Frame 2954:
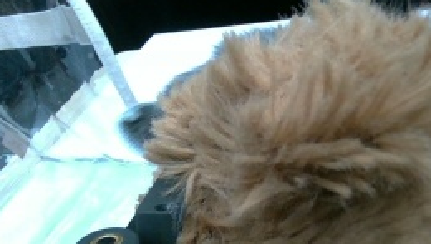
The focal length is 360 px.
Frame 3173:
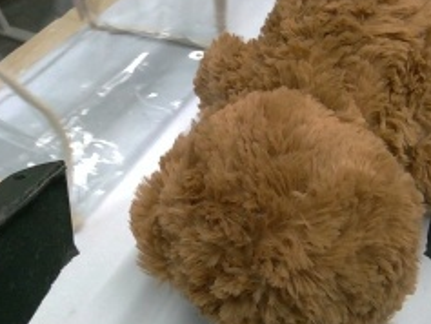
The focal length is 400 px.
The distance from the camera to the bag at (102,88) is 407 millimetres.
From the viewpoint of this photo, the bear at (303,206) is 152 millimetres away.
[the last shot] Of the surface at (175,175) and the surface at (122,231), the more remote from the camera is the surface at (122,231).
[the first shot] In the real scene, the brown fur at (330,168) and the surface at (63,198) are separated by 358 millimetres, point to point.
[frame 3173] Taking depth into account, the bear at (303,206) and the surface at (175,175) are 67 millimetres apart.
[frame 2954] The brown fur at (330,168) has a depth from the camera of 64 millimetres.
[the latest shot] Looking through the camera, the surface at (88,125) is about 373 millimetres away.
